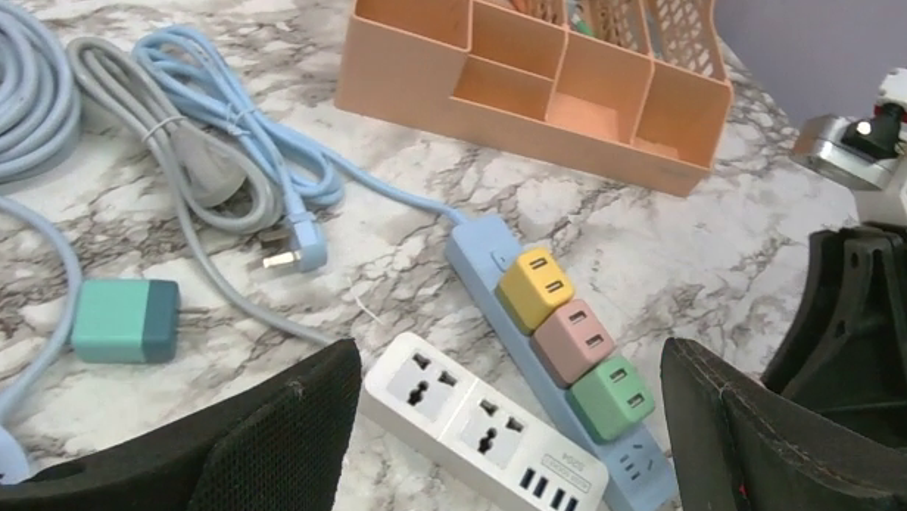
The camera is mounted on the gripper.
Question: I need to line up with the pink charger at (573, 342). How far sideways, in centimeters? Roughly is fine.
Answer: 3 centimeters to the right

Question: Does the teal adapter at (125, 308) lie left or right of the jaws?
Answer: left

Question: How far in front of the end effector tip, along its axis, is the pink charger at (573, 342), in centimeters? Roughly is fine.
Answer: around 13 centimeters

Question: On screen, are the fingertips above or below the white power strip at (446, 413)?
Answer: above

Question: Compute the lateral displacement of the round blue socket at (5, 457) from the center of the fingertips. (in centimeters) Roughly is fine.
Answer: 23 centimeters to the left

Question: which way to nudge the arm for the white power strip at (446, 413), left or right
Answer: left

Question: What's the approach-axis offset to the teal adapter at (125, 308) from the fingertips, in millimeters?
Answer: around 121 millimeters

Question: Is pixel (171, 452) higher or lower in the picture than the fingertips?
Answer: lower

